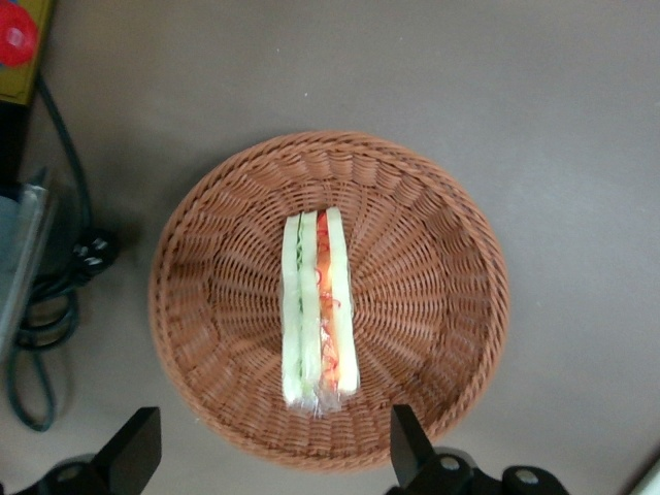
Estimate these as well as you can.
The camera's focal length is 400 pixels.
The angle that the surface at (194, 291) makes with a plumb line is 31°.
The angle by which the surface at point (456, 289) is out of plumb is 28°.
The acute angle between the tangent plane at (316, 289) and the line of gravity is 49°.
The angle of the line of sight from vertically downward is 11°.
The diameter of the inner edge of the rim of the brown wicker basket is 27.0 cm.
